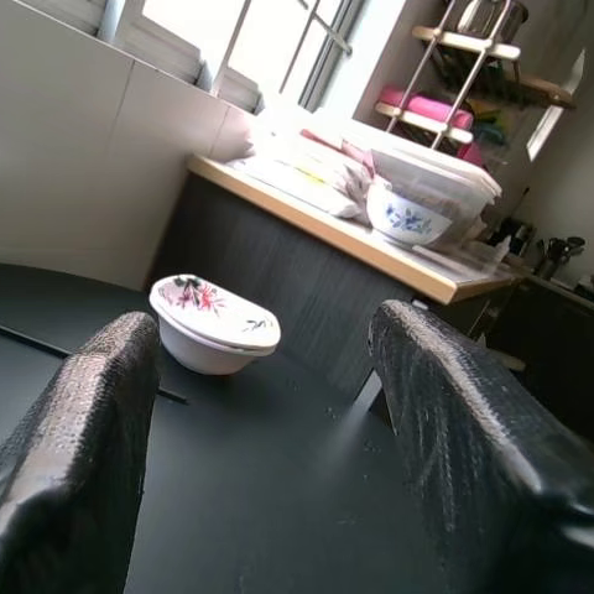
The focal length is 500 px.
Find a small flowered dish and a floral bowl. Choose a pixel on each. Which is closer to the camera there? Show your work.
Small flowered dish: at (206, 308), depth ~ 57.0 cm
Floral bowl: at (401, 219), depth ~ 65.0 cm
Depths: 57.0 < 65.0
Closer: small flowered dish
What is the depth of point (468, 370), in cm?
7.0
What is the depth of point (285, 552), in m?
0.325
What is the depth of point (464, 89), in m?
1.009
